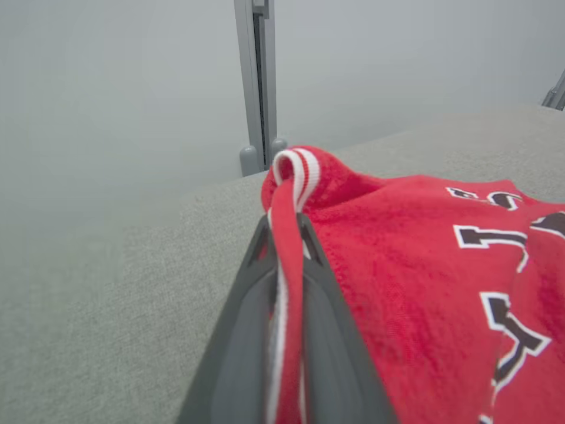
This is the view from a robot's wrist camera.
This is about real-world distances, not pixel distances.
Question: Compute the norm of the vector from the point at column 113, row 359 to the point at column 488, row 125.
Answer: ~0.504m.

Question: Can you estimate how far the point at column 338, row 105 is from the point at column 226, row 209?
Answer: ~0.442m.

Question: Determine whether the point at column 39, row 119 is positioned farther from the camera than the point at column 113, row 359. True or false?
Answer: True.

